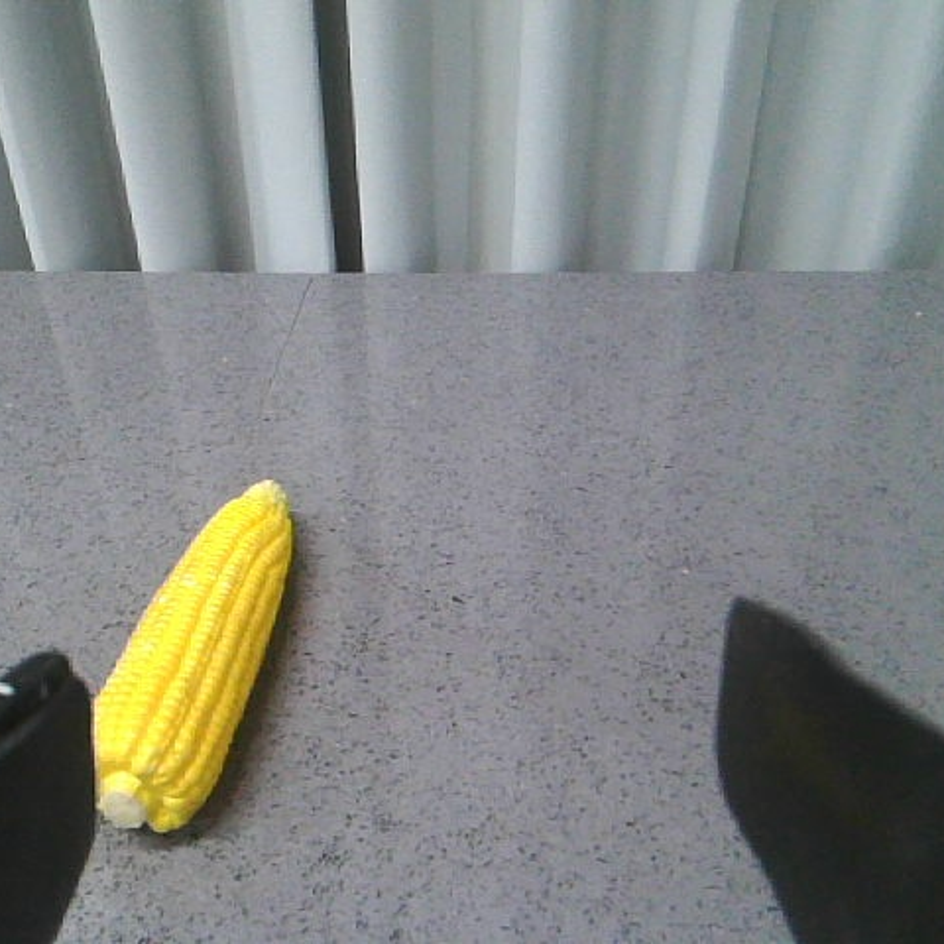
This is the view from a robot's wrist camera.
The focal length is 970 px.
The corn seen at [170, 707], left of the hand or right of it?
left
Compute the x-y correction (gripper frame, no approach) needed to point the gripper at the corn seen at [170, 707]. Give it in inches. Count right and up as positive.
[-3.2, -5.0]
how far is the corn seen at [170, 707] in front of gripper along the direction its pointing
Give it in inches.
7.1
